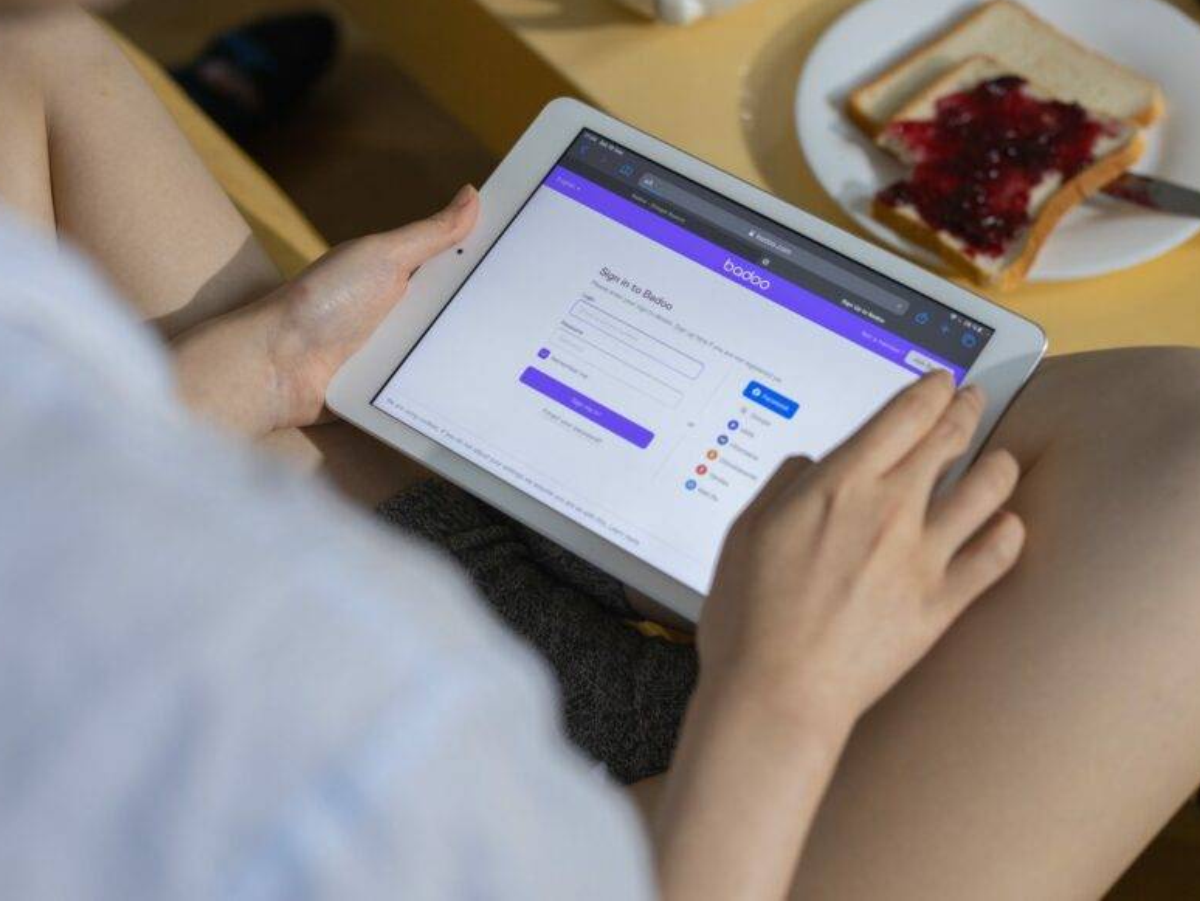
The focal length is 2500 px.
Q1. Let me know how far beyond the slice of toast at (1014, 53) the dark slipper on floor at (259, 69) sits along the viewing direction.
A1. 428 millimetres farther.

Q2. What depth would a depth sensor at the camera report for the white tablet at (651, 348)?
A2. Roughly 1017 millimetres.

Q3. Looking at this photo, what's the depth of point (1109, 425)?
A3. Approximately 958 millimetres.

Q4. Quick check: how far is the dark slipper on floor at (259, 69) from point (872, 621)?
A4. The distance is about 861 millimetres.

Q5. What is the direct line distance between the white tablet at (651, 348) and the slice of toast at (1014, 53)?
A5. roughly 273 millimetres

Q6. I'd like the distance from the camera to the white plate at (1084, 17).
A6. Somewhere near 1207 millimetres.

